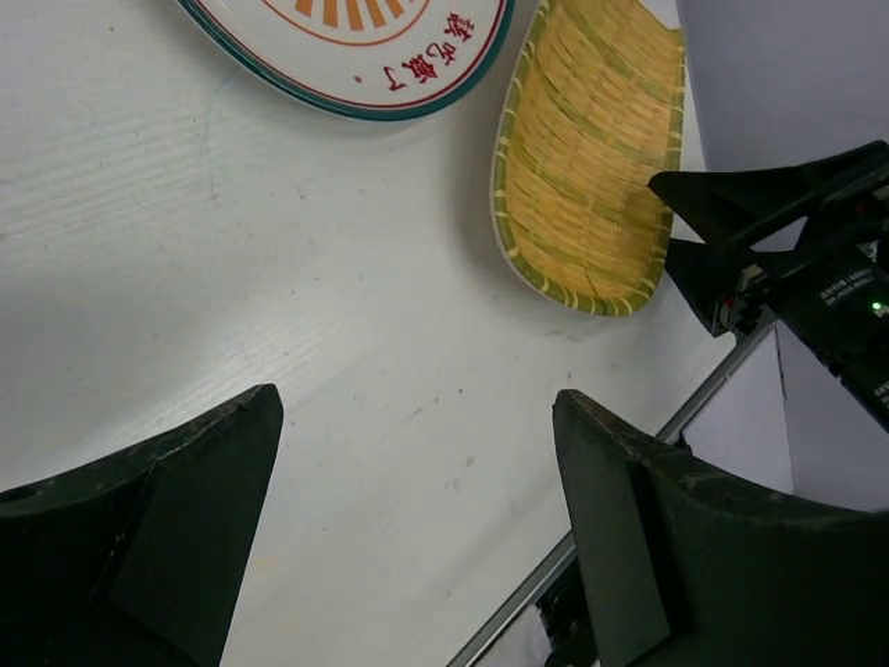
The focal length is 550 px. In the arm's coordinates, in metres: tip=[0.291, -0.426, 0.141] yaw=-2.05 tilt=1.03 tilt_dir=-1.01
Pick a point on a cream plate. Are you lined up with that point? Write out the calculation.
Cream plate: at (359, 59)
Going straight down, the gripper lands at: (251, 366)
Gap right in the image ~ 0.047 m
Gap up in the image ~ 0.142 m
Image right, in the arm's axes = (cos(yaw), sin(yaw)) = (cos(-2.05), sin(-2.05)) = (-0.461, -0.887)
Image up, in the arm's axes = (-sin(yaw), cos(yaw)) = (0.887, -0.461)
Move = gap right * image right + gap up * image up = 0.047 * (-0.461, -0.887) + 0.142 * (0.887, -0.461) = (0.104, -0.107) m
New position = tip + move = (0.291, -0.426) + (0.104, -0.107) = (0.395, -0.533) m
Distance to move = sqrt(0.104**2 + (-0.107)**2) = 0.149 m
Lined up (within 0.02 m)? 0.149 >= 0.02, so no
